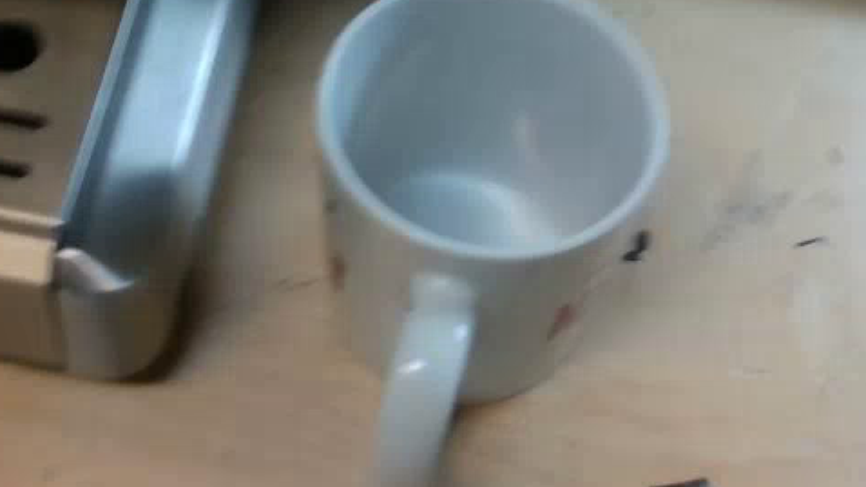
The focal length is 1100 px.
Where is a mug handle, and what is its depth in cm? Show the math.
Position in the image: (430, 359)
Edge pixels: (387, 380), (456, 397)
Size in the image = sqrt((456 - 387)^2 + (397 - 380)^2) = 71 px
Physical size: about 1.6 cm
Depth = focal length * physical size / size in the image = 1100 * 1.6 / 71 = 24.8 cm
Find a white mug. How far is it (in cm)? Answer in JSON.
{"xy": [493, 118], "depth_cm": 31.4}
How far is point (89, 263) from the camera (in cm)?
28.1
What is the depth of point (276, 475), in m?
0.317
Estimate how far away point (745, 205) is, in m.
0.360
